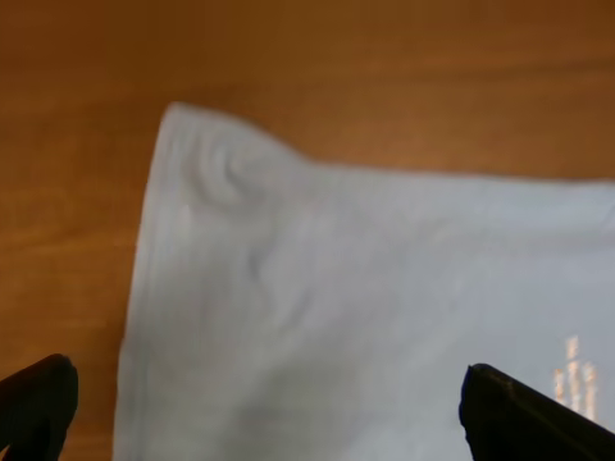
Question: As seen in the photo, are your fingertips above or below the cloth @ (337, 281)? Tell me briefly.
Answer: In the photo, the fingertips are below the cloth @ (337, 281).

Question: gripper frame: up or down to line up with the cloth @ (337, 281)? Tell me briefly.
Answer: The gripper should go down.

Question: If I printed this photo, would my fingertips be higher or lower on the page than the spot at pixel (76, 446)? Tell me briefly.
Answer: The fingertips are higher in the photo.

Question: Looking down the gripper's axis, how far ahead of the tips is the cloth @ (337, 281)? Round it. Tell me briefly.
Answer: Something like 13 cm.

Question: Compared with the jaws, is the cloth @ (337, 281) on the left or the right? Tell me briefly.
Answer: Going by the photo, right.

